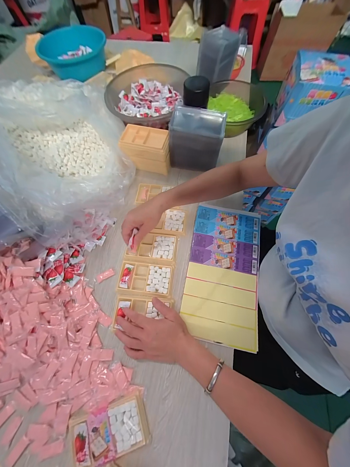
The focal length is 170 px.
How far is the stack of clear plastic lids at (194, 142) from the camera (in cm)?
47.7
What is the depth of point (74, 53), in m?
0.694
